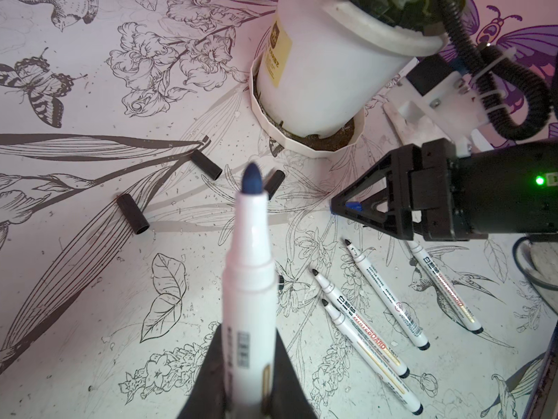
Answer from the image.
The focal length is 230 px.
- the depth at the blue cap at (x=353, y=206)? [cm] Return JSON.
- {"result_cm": 24.7}
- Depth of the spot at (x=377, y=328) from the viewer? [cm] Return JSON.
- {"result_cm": 26.6}
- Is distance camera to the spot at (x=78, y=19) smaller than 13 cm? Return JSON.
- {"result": false}
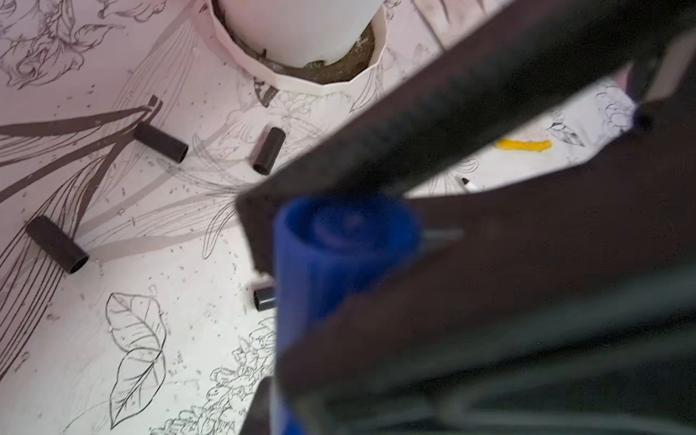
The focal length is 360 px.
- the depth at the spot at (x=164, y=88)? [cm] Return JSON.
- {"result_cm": 24.9}
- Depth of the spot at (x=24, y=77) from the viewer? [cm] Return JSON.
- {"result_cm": 20.9}
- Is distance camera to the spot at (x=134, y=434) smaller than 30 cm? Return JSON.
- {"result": true}
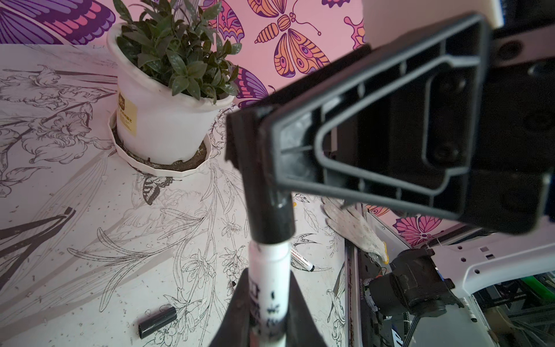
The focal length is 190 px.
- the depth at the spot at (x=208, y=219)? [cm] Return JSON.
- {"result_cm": 31.9}
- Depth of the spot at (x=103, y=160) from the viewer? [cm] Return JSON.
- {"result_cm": 28.2}
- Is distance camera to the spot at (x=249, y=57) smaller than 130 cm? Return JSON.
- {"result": true}
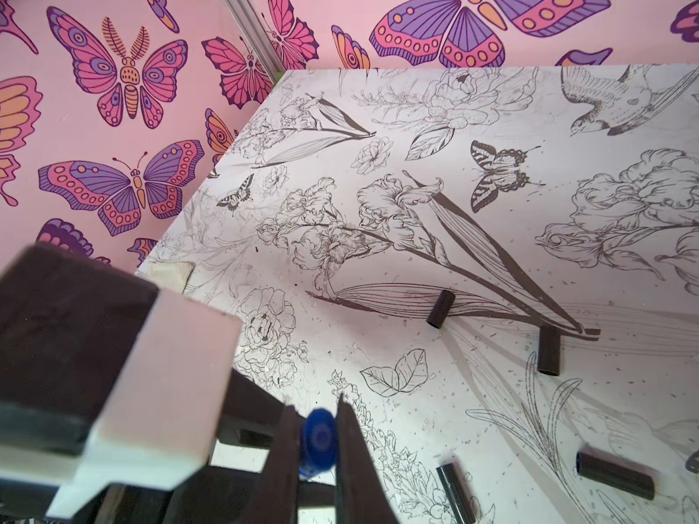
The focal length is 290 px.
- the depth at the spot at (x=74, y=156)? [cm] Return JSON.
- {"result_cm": 47.4}
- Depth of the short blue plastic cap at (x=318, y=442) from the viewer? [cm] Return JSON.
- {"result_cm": 8.2}
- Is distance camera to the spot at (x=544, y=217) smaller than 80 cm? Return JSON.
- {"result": true}
